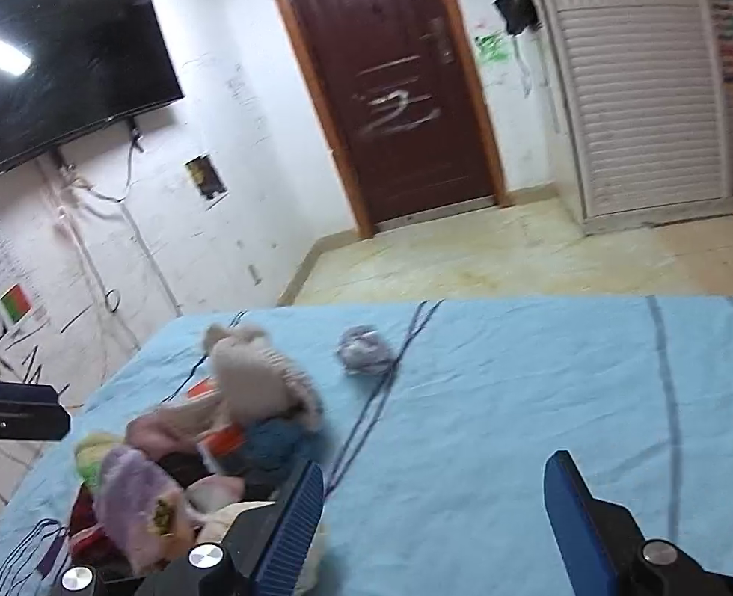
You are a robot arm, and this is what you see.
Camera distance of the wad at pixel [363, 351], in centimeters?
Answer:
28.7
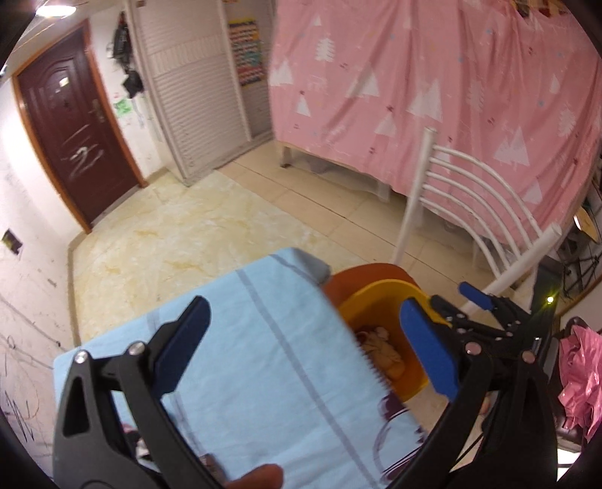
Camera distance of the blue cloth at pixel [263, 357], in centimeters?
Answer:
24.7
